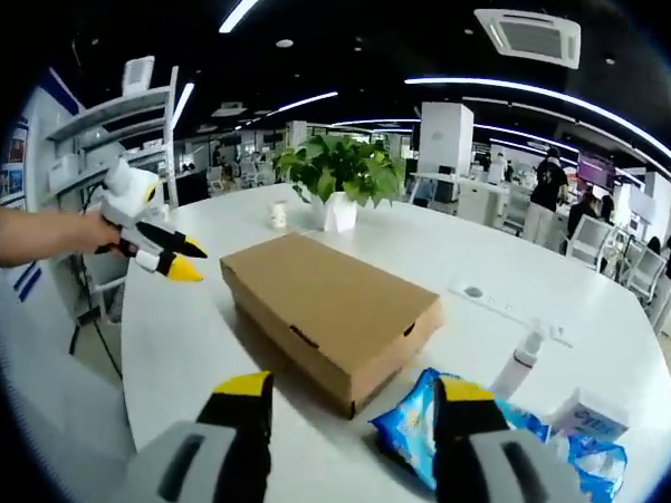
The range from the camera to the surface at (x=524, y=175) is 4.29m.
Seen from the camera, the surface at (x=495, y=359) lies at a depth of 0.25m.
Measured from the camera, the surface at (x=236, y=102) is 4.64m away.
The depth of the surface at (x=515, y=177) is 4.51m.
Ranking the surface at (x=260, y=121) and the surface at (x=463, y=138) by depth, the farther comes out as the surface at (x=260, y=121).
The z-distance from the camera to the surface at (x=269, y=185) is 1.74m.
